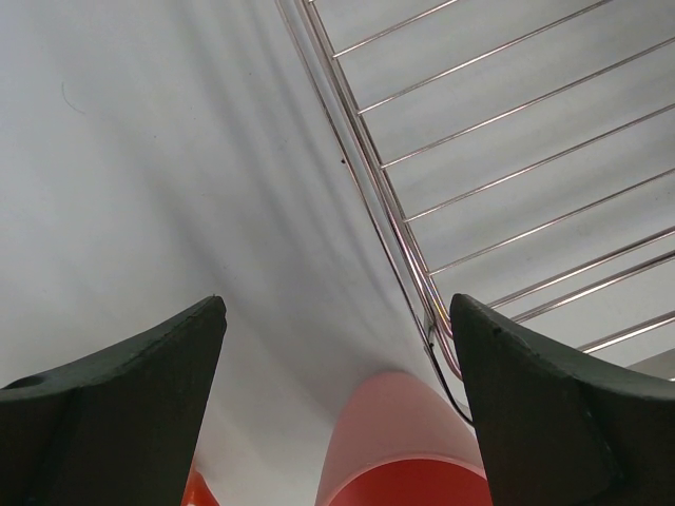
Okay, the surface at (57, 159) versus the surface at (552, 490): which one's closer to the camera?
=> Between the surface at (57, 159) and the surface at (552, 490), the one closer to the camera is the surface at (552, 490).
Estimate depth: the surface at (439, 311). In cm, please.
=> The depth of the surface at (439, 311) is 23.6 cm.
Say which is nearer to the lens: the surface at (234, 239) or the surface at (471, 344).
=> When the surface at (234, 239) and the surface at (471, 344) are compared by distance to the camera, the closer is the surface at (471, 344).
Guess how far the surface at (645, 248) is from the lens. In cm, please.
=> Along the camera's viewing axis, the surface at (645, 248) is 23.1 cm out.
